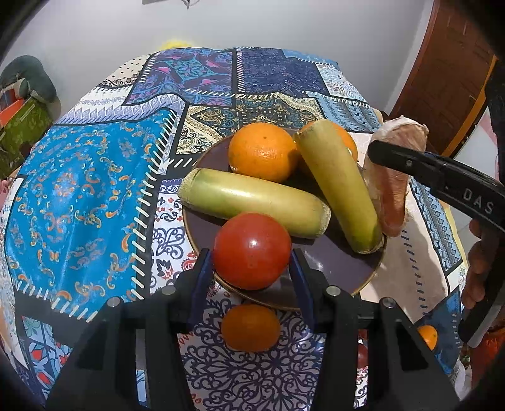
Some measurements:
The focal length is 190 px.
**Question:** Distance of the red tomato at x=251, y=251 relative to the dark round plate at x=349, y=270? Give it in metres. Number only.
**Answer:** 0.09

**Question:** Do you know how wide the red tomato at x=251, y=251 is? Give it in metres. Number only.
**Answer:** 0.04

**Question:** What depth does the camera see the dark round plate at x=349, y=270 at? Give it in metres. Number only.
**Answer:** 0.14

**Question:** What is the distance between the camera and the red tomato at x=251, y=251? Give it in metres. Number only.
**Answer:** 0.10

